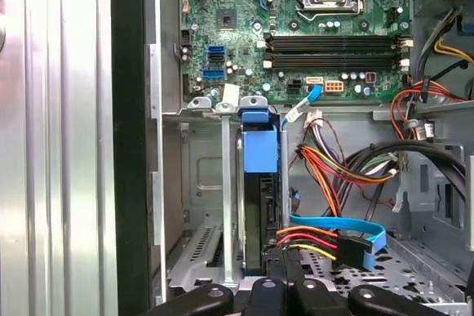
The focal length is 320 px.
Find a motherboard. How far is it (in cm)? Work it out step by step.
Pixel: (285, 15)
Opposite edges: (182, 20), (409, 20)
Apparent size = 409 - 182 = 227 px
Actual size: about 24.6 cm
Depth = focal length * actual size / apparent size = 320 * 24.6 / 227 = 34.7 cm
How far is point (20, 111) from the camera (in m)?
0.361
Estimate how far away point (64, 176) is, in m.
0.363
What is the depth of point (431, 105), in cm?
30.9
